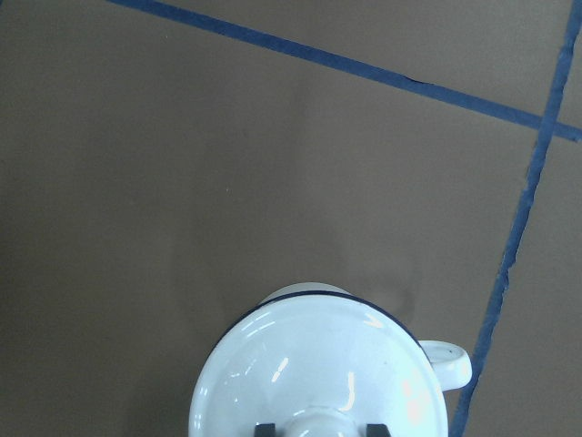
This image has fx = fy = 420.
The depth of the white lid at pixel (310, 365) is 16.2 centimeters.
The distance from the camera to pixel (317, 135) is 28.9 centimeters.
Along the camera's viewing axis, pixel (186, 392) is 28.4 centimeters out.
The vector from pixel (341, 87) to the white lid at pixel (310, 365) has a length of 19.6 centimeters.
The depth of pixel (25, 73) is 29.4 centimeters.
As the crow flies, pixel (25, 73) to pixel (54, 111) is 3.4 centimeters.
